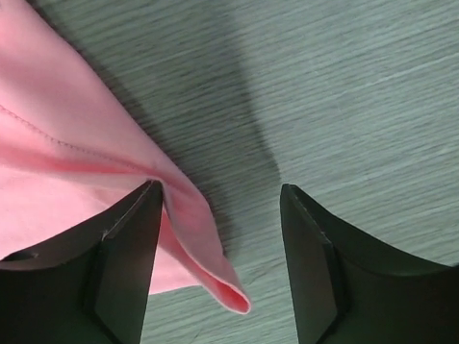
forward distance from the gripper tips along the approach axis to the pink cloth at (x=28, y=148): 0.9 centimeters
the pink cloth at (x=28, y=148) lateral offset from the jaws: left: 7.2 centimeters
